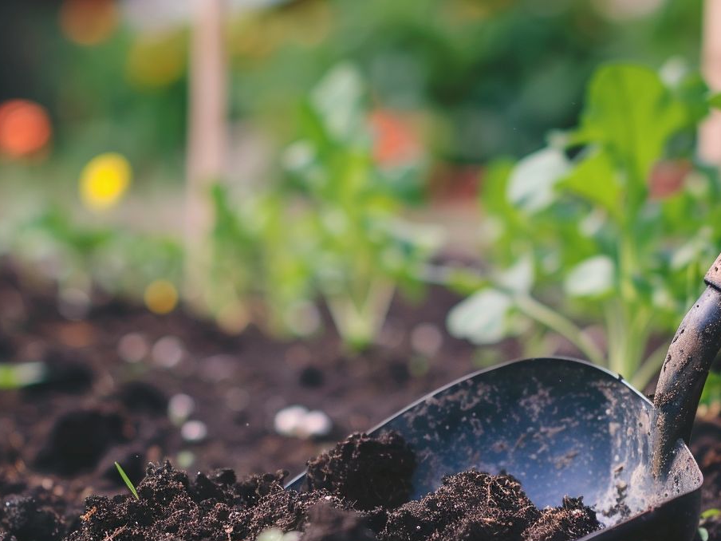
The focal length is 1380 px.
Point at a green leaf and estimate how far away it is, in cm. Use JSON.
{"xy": [632, 117], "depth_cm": 82.4}
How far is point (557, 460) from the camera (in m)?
0.709
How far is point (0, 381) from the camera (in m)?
0.980
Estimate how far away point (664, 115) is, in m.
0.821
